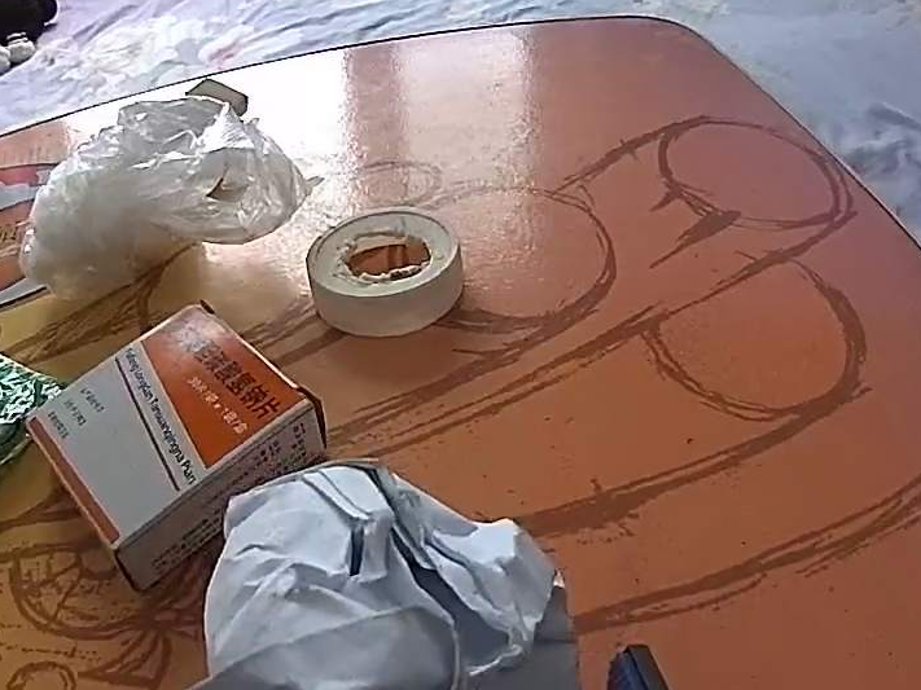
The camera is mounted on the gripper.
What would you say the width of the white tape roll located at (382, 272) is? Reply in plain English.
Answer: Looks like 37 millimeters.
